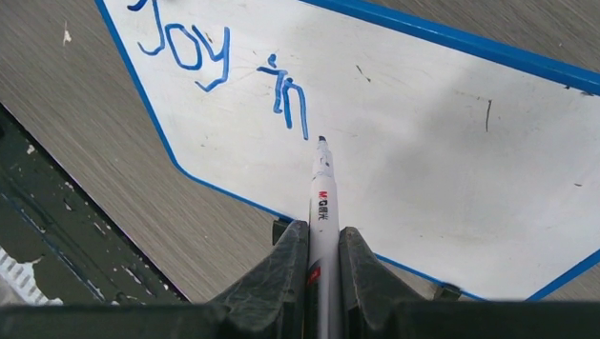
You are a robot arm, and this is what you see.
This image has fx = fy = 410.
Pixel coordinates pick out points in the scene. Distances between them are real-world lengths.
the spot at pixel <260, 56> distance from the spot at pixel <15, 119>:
36 cm
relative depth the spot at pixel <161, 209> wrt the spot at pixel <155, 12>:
18 cm
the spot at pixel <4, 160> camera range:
44 cm
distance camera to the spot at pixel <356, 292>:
8 cm
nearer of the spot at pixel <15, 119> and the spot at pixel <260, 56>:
The spot at pixel <260, 56>
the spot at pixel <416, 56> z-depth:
17 cm
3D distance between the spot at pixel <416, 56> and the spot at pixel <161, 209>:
30 cm
